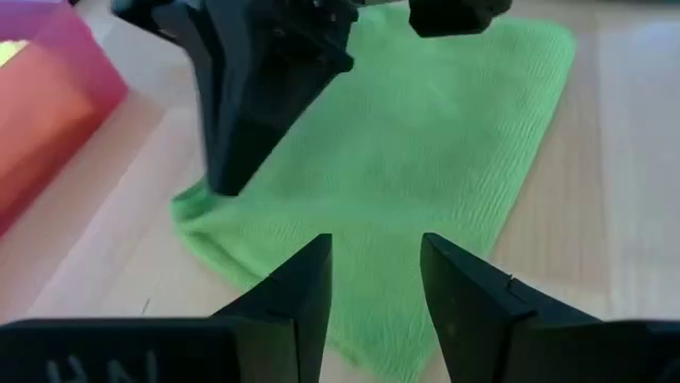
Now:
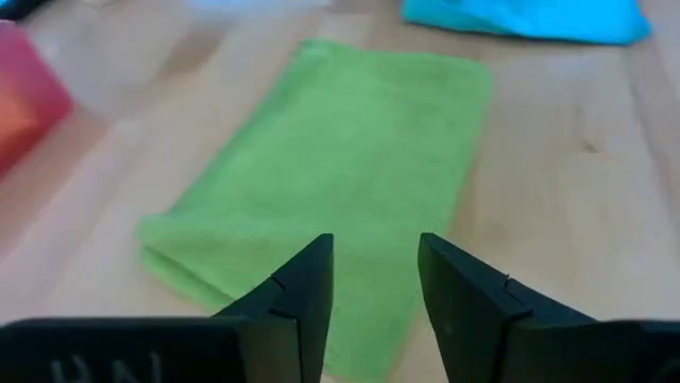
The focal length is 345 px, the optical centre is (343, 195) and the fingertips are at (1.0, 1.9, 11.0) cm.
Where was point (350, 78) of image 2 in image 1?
[414, 50]
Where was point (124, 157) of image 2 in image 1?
[181, 146]
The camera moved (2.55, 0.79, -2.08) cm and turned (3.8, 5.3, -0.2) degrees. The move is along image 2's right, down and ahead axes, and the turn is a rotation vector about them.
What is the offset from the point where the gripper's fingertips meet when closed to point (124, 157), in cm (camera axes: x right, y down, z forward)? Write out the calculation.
In image 1: (181, 146)
Lens distortion: small
Without the rotation = (181, 146) rotated by (-3.8, -5.3, 0.2) degrees = (142, 167)
Parallax in x = 142 - 124 = 18 px
Pixels from centre = 142 - 343 = -201 px
Depth = (focal length × move right - pixels from centre × move ahead) / parallax = (345 × 2.55 - (-201) × (-2.08)) / 18 = (879.75 - 418.08) / 18 = 461.67 / 18 = 25.6 cm
Right of the camera = (x - centre x) × depth / focal length = (124 - 343) × 25.6 / 345 = -16.3 cm
Down from the camera = (y - centre y) × depth / focal length = (157 - 195) × 25.6 / 345 = -2.8 cm
Offset = (right, down, depth) - fingertips = (-16.3, -2.8, 25.6) - (1.0, 1.9, 11.0) = (-17.3, -4.7, 14.6) cm
Between the fingers? no
